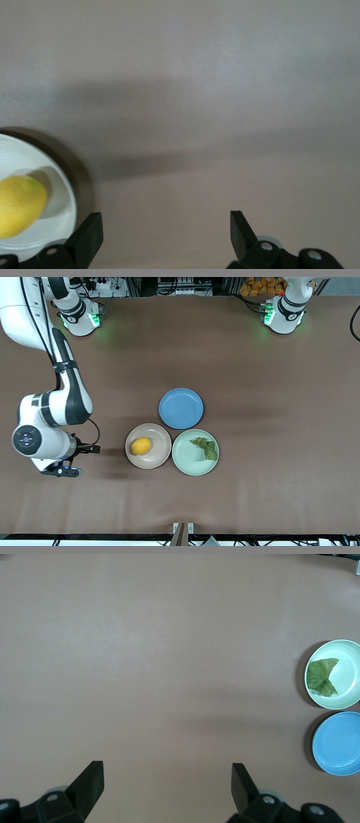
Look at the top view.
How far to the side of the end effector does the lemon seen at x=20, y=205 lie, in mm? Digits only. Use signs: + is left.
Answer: +178
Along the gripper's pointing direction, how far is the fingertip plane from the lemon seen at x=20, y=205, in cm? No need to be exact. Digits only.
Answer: 9
